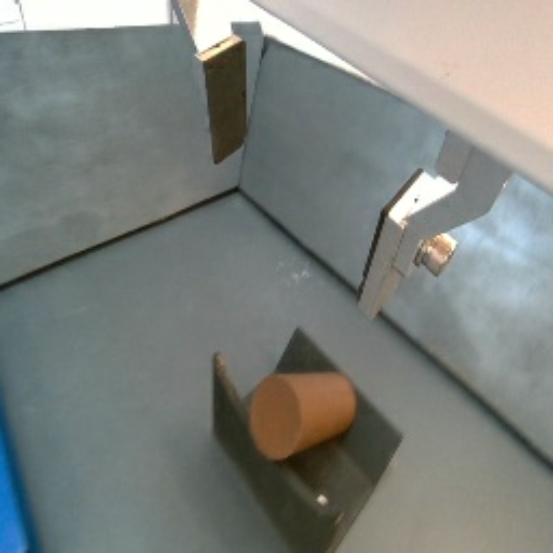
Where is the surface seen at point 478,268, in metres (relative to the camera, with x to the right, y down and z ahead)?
(0.230, -0.008, 0.370)

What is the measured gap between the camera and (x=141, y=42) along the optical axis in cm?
47.9

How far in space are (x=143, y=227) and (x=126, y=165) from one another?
0.217 feet

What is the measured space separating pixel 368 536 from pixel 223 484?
11.7 cm

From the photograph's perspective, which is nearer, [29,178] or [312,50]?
[29,178]

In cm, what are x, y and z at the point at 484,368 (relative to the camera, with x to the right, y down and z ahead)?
(22.3, 7.0, 34.7)

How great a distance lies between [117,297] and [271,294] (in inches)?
7.02

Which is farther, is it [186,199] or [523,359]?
[186,199]

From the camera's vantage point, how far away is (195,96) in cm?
52.1

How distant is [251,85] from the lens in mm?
586

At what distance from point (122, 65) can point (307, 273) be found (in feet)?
1.088

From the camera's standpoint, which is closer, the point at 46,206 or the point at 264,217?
the point at 46,206

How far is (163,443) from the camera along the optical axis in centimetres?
28.6

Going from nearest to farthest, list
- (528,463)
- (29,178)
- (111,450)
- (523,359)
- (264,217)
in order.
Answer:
(111,450) < (528,463) < (523,359) < (29,178) < (264,217)

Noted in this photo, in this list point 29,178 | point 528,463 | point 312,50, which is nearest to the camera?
point 528,463

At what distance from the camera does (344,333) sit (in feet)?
1.281

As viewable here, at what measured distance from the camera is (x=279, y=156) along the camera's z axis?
0.529 metres

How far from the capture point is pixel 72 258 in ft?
1.365

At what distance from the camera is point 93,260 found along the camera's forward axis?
41.8 cm

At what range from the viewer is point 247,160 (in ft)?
1.836

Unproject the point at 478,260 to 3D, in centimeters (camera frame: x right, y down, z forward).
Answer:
(23.1, -1.5, 37.2)

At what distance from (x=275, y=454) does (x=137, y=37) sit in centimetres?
47.0

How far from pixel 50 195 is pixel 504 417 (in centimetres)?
52.9
